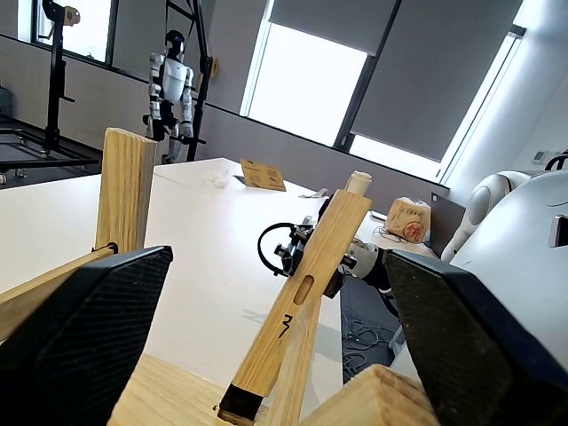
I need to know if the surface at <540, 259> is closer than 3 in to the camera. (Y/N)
N.
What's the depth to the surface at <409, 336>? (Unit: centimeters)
Approx. 8.1 cm.
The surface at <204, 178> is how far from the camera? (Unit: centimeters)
Approx. 99.8 cm.
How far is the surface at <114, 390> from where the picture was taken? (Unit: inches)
Approx. 2.7 in.
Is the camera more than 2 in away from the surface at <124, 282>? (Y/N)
Y.
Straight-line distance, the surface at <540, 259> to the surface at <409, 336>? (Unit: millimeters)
Approx. 115 mm.
